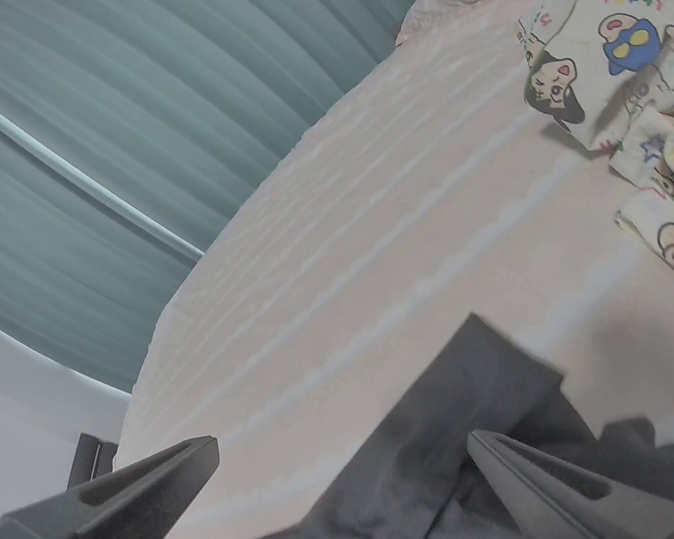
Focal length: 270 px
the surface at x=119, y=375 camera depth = 1.727 metres
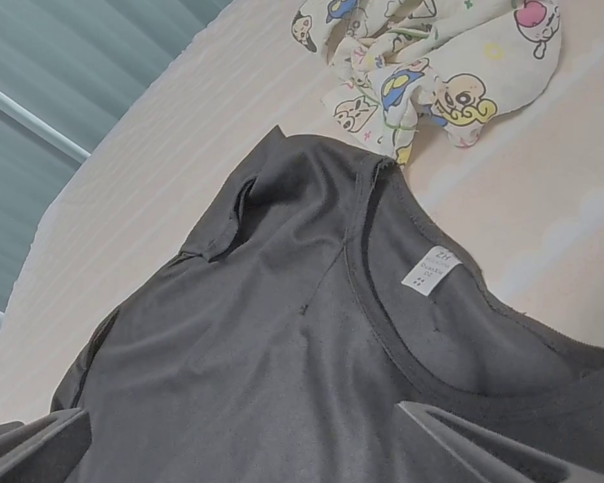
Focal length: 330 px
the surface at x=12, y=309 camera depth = 0.820 metres
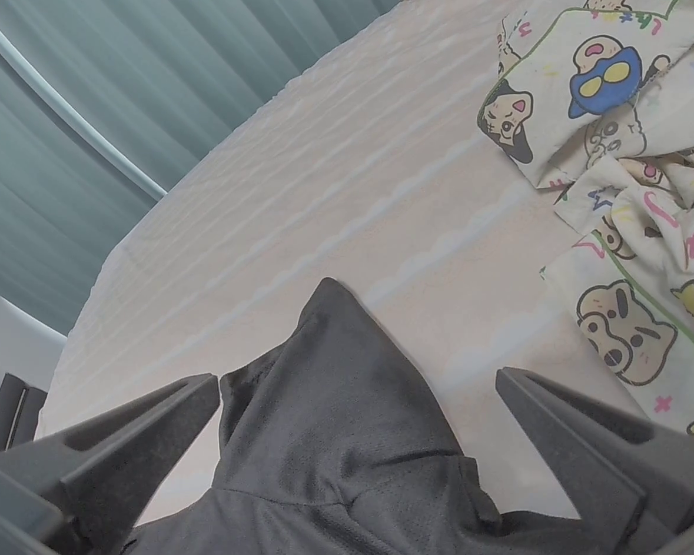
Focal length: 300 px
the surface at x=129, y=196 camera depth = 1.261 metres
